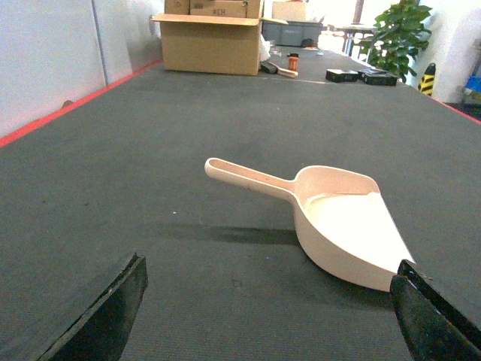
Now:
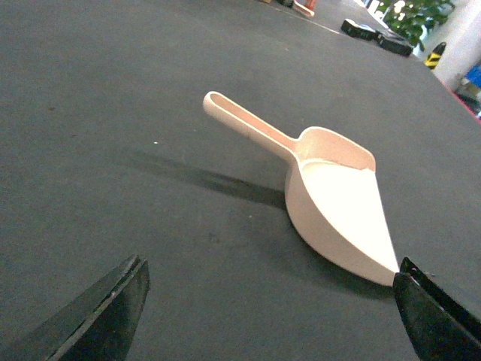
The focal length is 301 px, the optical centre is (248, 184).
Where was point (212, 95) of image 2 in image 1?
[210, 161]
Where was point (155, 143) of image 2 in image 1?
[174, 213]
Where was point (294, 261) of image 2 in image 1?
[315, 289]
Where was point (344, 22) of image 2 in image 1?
[327, 73]
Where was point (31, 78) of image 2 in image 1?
[68, 184]
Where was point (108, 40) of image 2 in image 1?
[125, 140]
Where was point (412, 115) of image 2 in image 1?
[410, 135]
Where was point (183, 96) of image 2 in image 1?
[193, 169]
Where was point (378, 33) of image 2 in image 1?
[361, 73]
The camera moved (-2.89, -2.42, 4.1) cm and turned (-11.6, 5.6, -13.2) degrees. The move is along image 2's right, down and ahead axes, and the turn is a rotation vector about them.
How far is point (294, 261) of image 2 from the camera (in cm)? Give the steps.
In image 1: (315, 289)
Lens distortion: small
With the camera's turn undone = (315, 289) rotated by (11.6, -5.6, 13.2) degrees = (265, 232)
Shift in x = 265 − 294 = -29 px
Pixels from centre = 265 − 248 = 17 px
Depth = (focal length × move right − pixels from centre × move ahead) ÷ shift = (301 × (-2.89) − 17 × 4.1) ÷ (-29) = (-869.89 − 69.7) ÷ (-29) = -939.59 ÷ (-29) = 32.4 cm
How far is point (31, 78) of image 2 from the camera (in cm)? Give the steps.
In image 1: (68, 184)
Lens distortion: small
With the camera's turn undone = (68, 184) rotated by (11.6, -5.6, 13.2) degrees = (31, 71)
Shift in y = 71 − 78 = -7 px, too small to triangulate
Depth by eye ≈ 42.7 cm
